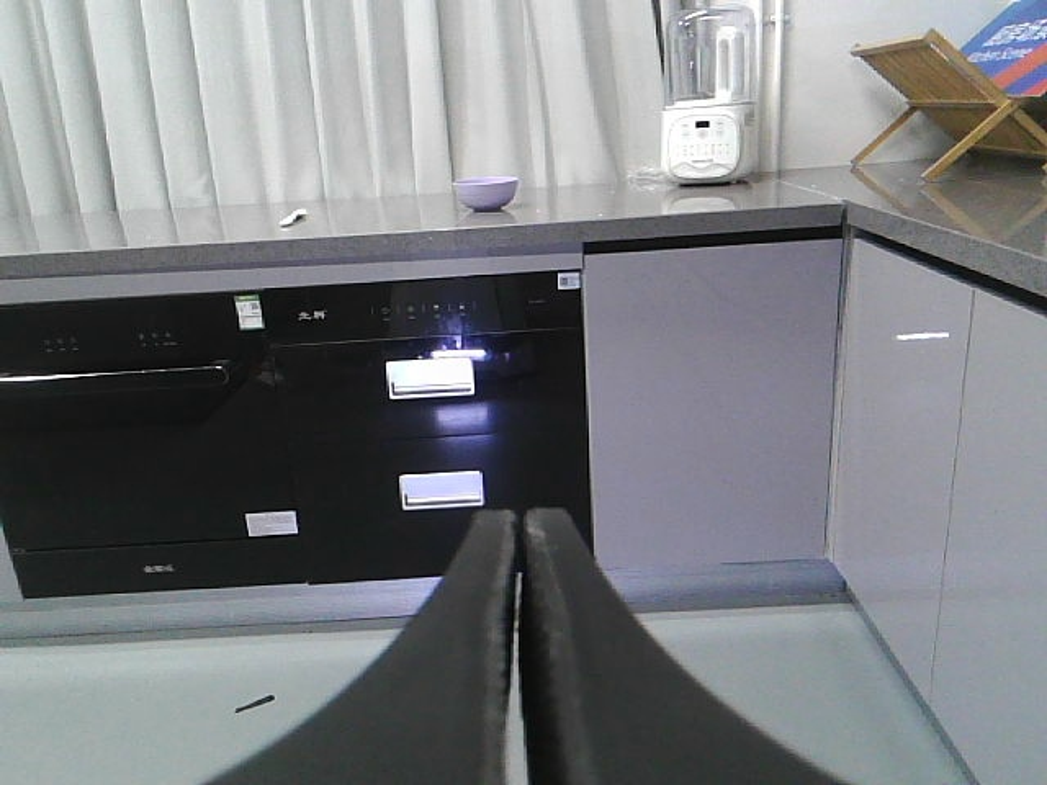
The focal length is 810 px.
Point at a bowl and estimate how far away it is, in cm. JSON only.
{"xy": [485, 195], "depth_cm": 161.7}
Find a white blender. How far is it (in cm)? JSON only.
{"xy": [710, 134], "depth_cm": 166.8}
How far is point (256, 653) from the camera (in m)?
1.629
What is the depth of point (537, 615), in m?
0.065
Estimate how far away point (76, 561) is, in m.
1.624
